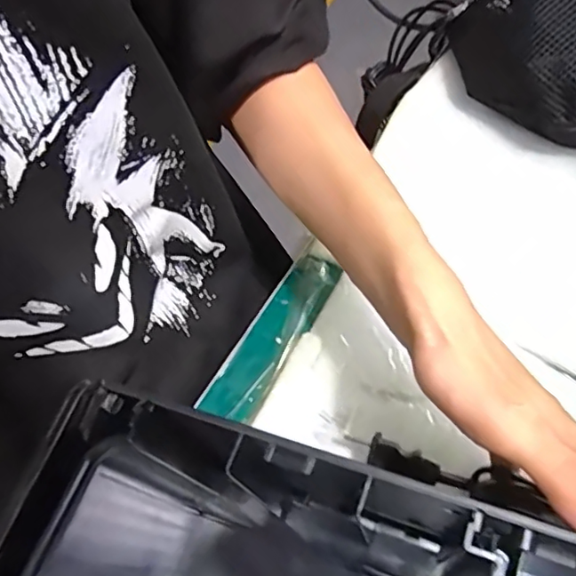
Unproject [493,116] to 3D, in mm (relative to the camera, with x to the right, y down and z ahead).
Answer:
(156, -128, 425)

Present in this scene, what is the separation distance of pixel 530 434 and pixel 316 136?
7.80 inches

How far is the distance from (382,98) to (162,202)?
289 mm

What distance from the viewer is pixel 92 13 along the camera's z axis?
8.84 inches

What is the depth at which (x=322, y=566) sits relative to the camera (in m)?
0.297

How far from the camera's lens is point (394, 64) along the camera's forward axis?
0.528 m

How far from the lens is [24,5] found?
21.3 centimetres

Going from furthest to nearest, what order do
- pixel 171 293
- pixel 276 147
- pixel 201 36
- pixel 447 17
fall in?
pixel 447 17 > pixel 171 293 > pixel 276 147 > pixel 201 36

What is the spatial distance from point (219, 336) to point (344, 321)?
88 mm

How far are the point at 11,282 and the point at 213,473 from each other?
0.140 metres

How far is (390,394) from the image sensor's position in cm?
34.4

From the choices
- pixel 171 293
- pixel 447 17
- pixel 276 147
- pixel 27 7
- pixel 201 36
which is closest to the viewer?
pixel 27 7

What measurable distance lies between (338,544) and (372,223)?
17.0 cm

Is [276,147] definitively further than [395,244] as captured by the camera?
Yes

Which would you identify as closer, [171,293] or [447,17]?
[171,293]

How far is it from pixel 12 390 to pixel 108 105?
15.5cm

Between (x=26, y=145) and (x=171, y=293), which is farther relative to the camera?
(x=171, y=293)

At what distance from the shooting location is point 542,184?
0.408 metres

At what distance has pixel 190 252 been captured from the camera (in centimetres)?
36.2

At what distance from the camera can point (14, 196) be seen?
0.246 m

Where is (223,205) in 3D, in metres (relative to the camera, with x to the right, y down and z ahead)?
(-0.036, -0.047, 0.351)

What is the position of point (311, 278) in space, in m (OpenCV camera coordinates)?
(0.018, -0.005, 0.392)

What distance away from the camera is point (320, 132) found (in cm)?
32.3
